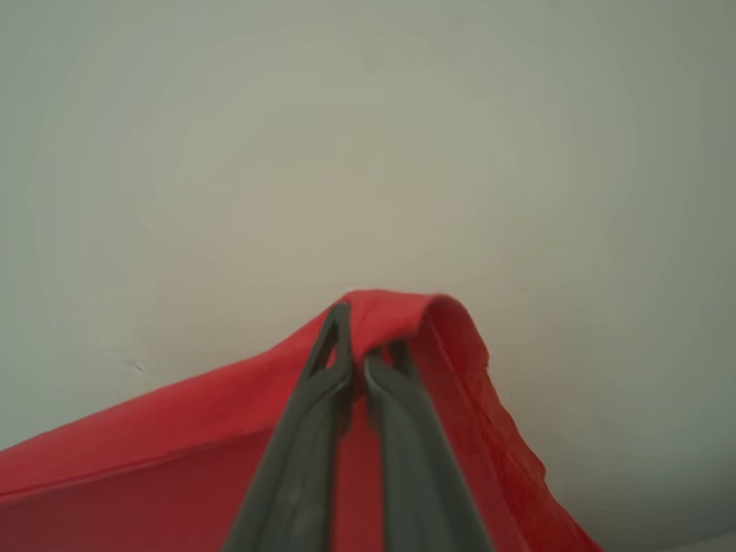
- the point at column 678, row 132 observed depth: 9.8 inches
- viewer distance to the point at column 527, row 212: 11.5 inches
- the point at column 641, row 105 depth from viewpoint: 9.7 inches
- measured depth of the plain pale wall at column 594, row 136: 10.1 inches
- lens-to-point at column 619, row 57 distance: 9.4 inches
